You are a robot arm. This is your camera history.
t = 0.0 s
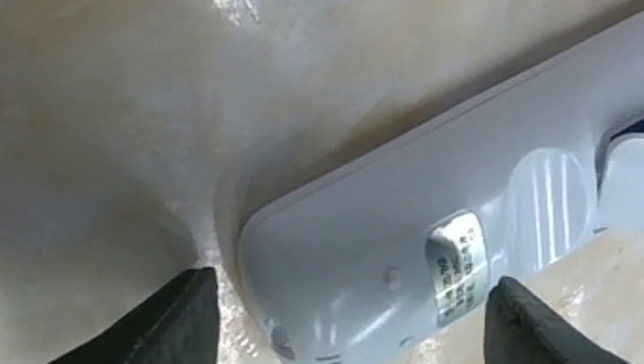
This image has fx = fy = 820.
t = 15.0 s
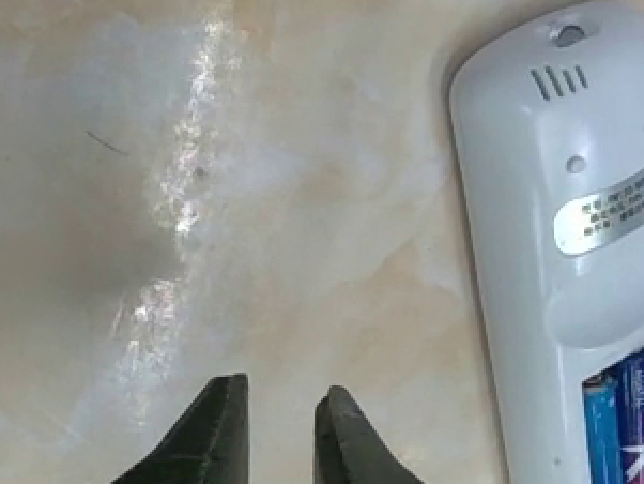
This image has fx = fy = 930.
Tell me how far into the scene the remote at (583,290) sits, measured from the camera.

Approximately 19.1 centimeters

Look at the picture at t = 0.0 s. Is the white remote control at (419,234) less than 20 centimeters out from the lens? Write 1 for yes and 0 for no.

1

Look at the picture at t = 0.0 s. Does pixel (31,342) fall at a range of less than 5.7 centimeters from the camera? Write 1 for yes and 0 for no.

0

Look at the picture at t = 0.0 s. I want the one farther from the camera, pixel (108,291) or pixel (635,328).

Pixel (635,328)

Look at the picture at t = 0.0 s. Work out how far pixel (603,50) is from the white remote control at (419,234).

Approximately 5.7 centimeters

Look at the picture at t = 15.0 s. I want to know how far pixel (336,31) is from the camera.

Approximately 16.9 centimeters

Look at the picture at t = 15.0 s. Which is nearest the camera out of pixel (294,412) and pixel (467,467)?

Pixel (294,412)

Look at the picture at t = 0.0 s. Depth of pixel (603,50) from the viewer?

Approximately 16.4 centimeters

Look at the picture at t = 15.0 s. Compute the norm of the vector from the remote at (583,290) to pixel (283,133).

Approximately 7.0 centimeters

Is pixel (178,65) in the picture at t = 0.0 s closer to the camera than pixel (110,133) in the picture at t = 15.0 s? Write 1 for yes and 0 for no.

1

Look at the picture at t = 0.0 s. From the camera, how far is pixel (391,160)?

Approximately 14.7 centimeters

